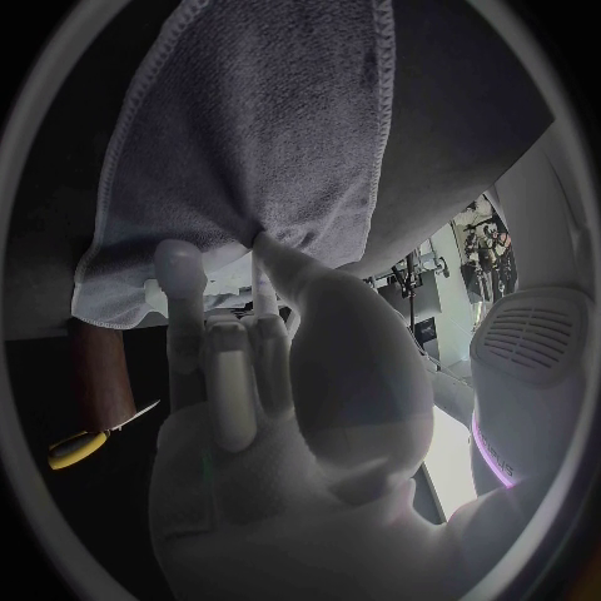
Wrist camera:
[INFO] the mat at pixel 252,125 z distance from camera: 47 millimeters
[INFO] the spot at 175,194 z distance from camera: 60 millimeters
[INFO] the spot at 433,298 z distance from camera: 1174 millimeters
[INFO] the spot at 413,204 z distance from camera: 147 millimeters
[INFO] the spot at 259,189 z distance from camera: 80 millimeters
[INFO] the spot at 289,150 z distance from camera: 63 millimeters
